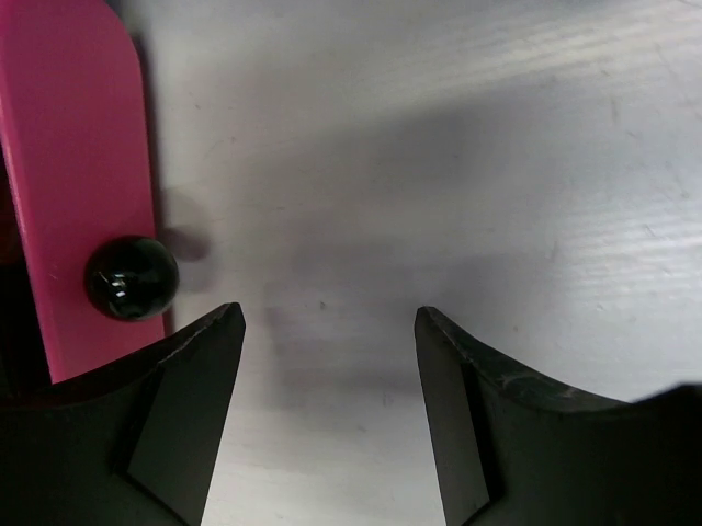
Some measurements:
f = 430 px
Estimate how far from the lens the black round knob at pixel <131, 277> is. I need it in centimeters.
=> About 13.9 cm.
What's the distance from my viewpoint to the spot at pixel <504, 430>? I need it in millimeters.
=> It's 68 mm away.
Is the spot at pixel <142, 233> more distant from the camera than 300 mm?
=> No.
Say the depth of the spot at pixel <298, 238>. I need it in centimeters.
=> Approximately 16.1 cm.
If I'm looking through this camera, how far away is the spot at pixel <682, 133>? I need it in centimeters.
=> 11.0 cm from the camera.
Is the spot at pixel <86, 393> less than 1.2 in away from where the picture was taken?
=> No.
